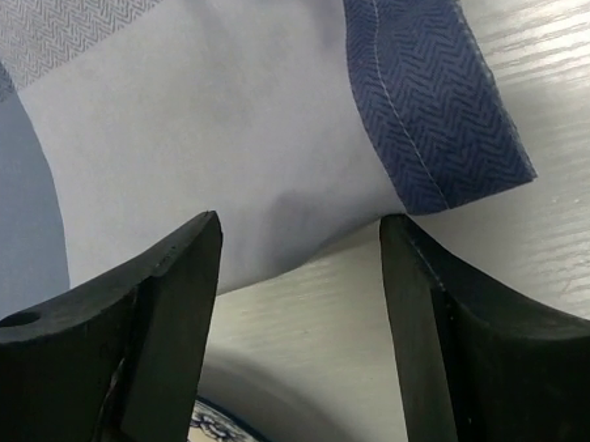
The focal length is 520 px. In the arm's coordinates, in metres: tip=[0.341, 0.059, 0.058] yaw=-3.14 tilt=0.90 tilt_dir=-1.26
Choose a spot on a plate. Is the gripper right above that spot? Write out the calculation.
Plate: pixel (220, 441)
Where the gripper would land: (332, 210)
Offset right in the image ≈ -0.044 m
Offset up in the image ≈ -0.087 m
Image right, in the arm's axes = (cos(yaw), sin(yaw)) = (cos(-3.14), sin(-3.14)) = (-1.000, -0.002)
Image up, in the arm's axes = (-sin(yaw), cos(yaw)) = (0.002, -1.000)
Move = offset right × image right + offset up × image up = -0.044 × (-1.000, -0.002) + (-0.087) × (0.002, -1.000) = (0.044, 0.087) m
Goal = tip + move = (0.341, 0.059) + (0.044, 0.087) = (0.385, 0.146) m
Distance to move = √(0.044² + 0.087²) = 0.097 m
Lined up (within 0.02 m)? 0.097 ≥ 0.02, so no
